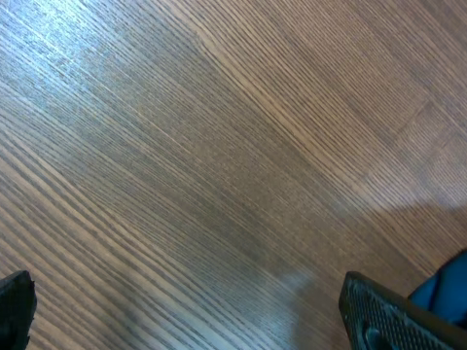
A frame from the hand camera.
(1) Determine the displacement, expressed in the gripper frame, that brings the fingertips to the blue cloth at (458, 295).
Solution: 220 millimetres to the right, 128 millimetres down, 117 millimetres forward
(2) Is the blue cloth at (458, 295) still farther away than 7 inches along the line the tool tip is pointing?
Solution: No
